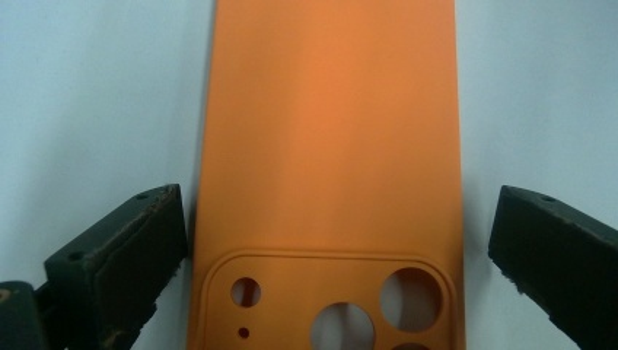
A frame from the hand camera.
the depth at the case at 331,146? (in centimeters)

Roughly 9.0 cm from the viewpoint.

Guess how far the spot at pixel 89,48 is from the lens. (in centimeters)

It's about 10.6 cm away.

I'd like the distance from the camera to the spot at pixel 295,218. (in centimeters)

8.7 cm or so.

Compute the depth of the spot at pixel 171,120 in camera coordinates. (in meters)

The camera is 0.103 m from the spot at pixel 171,120.

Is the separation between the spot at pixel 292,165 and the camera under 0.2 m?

yes

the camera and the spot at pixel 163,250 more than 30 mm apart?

yes

